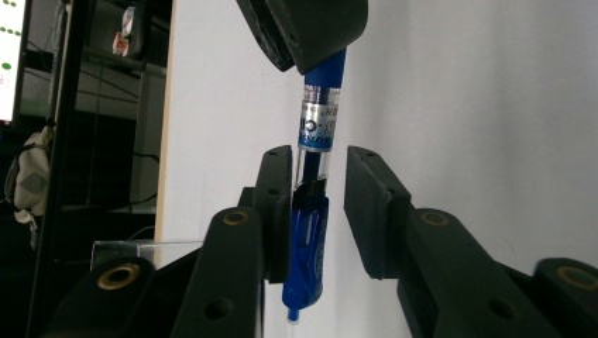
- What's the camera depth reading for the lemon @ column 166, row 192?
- I can't tell, because I don't see any lemon.
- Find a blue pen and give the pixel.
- column 318, row 175
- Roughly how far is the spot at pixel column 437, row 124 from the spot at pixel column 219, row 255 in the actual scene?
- 11.8 cm.
